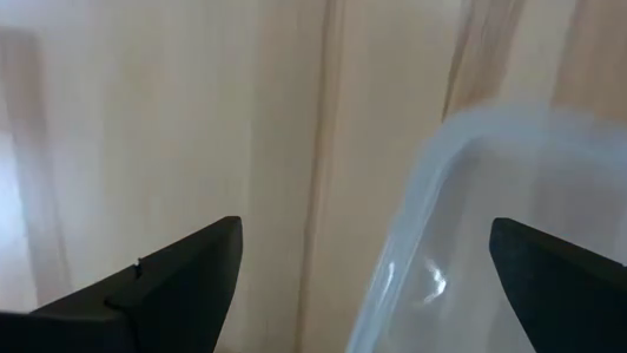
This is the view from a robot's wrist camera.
### For this image, determine the depth of the point at [388, 286].
19.7 cm

### For this image, determine the depth of the point at [73, 12].
18.3 cm

### For this image, determine the depth of the point at [276, 39].
17.1 cm

